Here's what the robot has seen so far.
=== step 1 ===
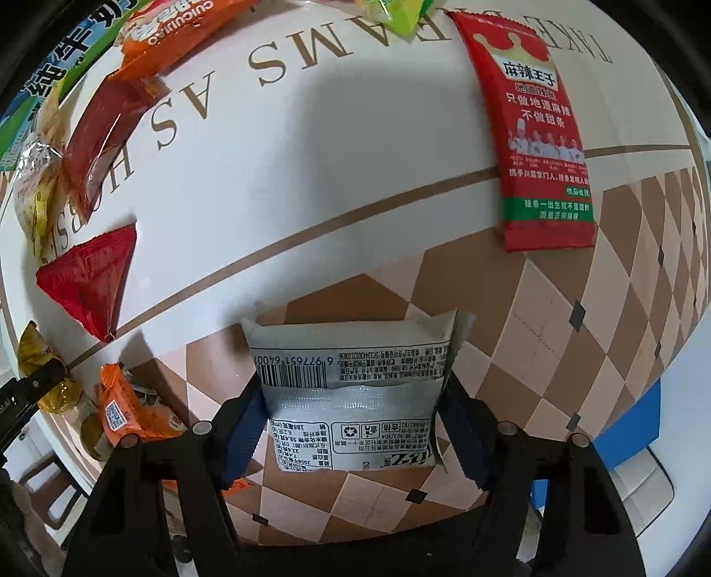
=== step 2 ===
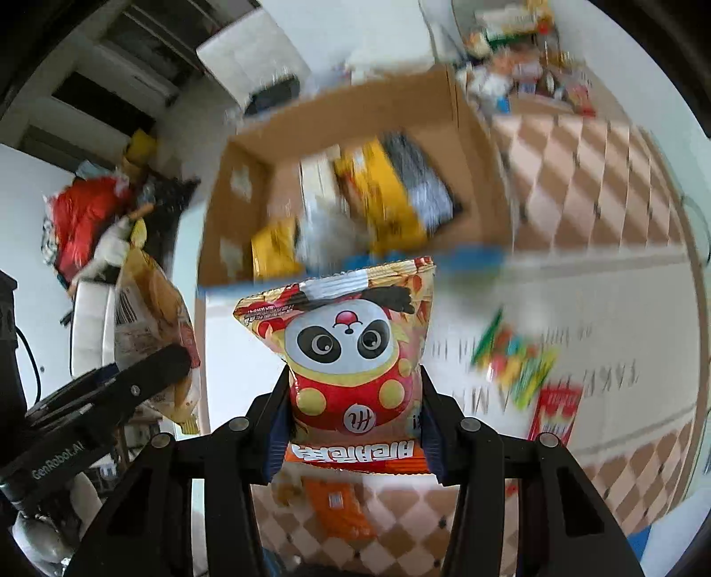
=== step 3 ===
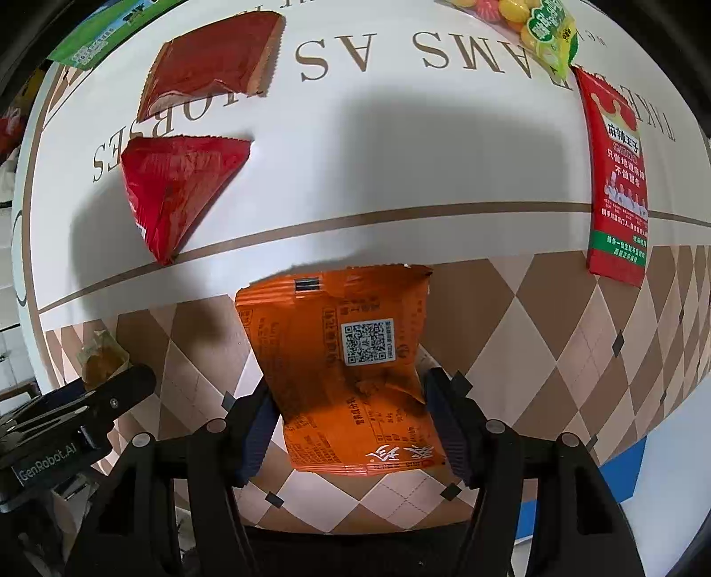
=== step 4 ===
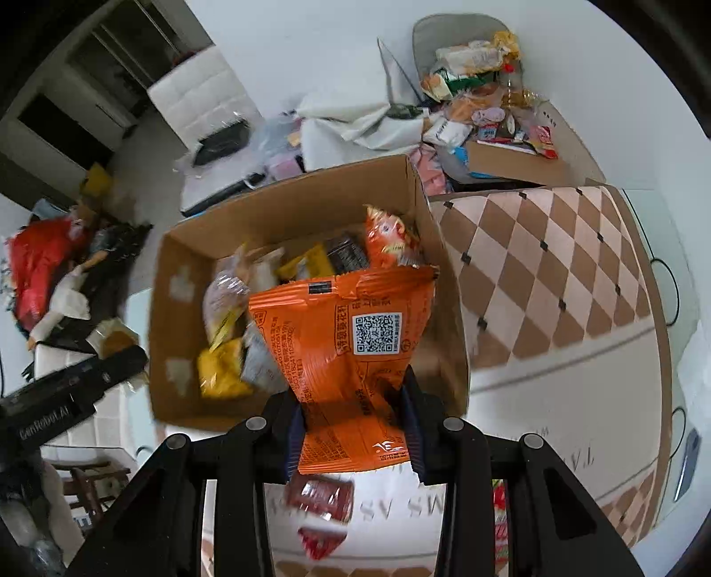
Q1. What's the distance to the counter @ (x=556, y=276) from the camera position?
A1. 28.1 cm.

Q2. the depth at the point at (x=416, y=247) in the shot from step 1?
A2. 11.7 cm.

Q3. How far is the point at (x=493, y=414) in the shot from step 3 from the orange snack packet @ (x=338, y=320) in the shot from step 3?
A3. 11.0 cm.

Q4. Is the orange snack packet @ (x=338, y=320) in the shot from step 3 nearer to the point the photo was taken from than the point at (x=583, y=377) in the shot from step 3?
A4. Yes.

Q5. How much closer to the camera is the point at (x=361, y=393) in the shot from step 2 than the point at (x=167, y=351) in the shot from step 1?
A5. 3.8 cm.

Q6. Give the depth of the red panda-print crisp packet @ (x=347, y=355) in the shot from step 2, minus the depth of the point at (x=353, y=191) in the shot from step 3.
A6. -2.4 cm.

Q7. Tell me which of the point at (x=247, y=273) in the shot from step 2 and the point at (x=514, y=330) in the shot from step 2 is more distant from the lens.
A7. The point at (x=247, y=273) in the shot from step 2.

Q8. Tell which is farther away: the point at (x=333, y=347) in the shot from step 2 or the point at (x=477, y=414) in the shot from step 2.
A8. The point at (x=477, y=414) in the shot from step 2.

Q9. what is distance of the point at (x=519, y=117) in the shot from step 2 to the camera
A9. 28.8 cm.

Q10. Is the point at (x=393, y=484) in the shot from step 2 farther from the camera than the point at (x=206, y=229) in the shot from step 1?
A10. Yes.

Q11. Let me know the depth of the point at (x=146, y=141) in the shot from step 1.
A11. 9.7 cm.

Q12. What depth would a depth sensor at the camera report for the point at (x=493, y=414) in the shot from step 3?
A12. 13.4 cm.

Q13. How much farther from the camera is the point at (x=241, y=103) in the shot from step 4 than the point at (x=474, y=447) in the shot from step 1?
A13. 76.0 cm.

